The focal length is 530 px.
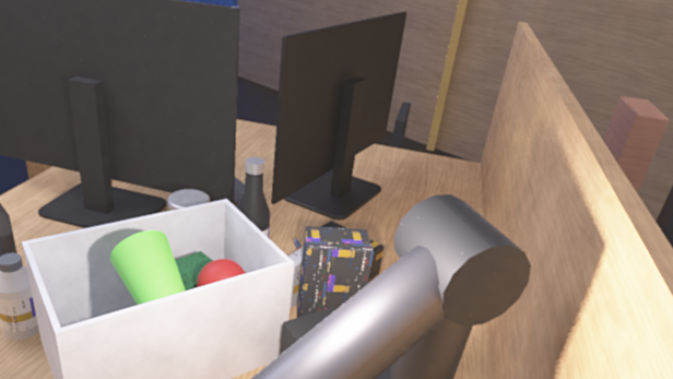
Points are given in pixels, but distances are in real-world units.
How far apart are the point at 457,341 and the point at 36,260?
0.550 meters

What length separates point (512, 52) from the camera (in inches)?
55.27

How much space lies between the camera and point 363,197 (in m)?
1.273

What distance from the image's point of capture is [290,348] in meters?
0.432

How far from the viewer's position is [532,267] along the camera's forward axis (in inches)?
27.92

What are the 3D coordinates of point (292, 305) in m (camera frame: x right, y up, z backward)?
(-0.075, -0.194, -0.884)

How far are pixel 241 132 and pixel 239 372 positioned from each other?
0.966 metres

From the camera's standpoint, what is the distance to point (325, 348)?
41.9 cm

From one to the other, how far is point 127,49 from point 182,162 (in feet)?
0.726

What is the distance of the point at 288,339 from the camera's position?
714 millimetres

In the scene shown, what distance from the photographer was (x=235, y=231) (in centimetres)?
82.6

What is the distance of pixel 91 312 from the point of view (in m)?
0.771

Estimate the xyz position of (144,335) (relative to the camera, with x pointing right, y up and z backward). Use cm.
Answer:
(-22.6, -17.2, -60.7)

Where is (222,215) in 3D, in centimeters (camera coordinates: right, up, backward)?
(-18.4, -4.2, -84.6)

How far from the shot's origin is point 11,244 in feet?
2.566
